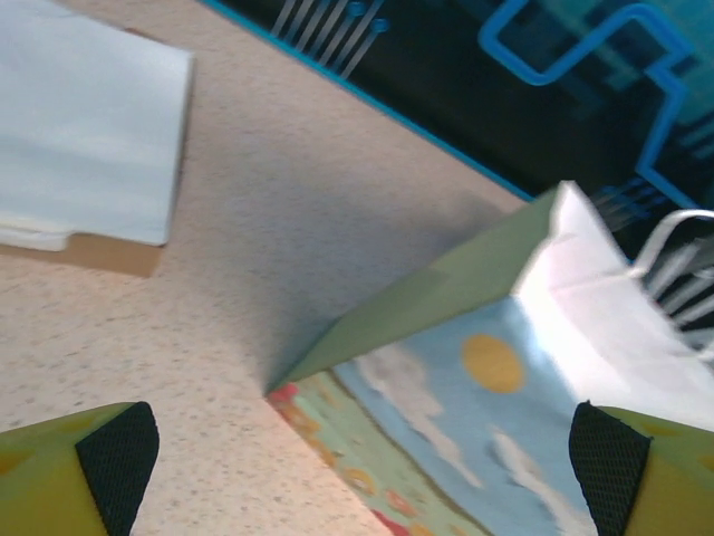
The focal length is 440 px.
Q1. how much further forward from the gripper tips to the bag at (437, 395)
Give it in cm. Round it.
A1. 11

Q2. For the next grasp on the bag at (437, 395), shift left or shift right?
A2. right

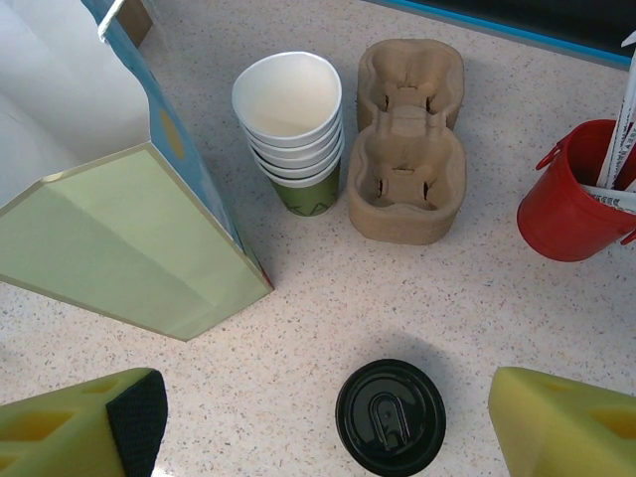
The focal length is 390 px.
Q3. how much further forward from the gripper tips to the round black lid
Give it in cm. Round it.
A3. 17

Q4. For the next grasp on the red plastic bucket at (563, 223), shift left or shift right?
A4. right

